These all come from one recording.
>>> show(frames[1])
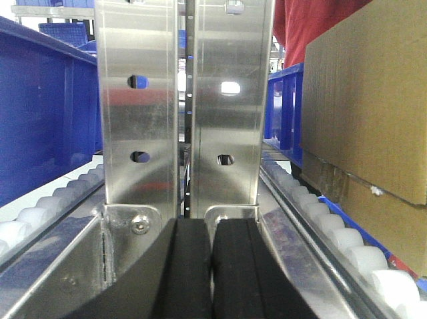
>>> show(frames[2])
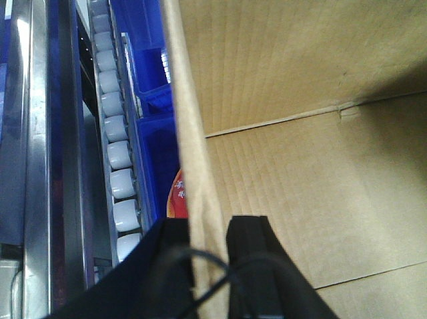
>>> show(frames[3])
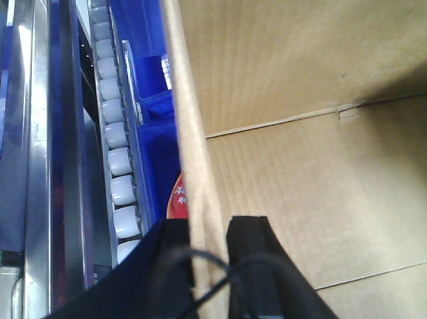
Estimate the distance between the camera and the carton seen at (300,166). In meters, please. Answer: I'd say 0.314 metres.
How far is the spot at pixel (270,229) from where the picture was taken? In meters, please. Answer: Estimated at 0.104 metres.
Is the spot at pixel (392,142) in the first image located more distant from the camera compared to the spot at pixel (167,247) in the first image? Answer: yes
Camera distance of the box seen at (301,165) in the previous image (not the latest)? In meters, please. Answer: Looks like 0.312 metres.
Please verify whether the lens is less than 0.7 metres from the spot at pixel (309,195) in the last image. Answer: yes
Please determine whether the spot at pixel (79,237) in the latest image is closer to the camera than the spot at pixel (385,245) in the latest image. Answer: no
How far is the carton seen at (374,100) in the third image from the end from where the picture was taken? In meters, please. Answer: Maybe 0.281 metres.
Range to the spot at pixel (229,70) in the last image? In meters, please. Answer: Estimated at 0.239 metres.
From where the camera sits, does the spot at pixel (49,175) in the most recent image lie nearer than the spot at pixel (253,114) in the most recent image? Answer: no
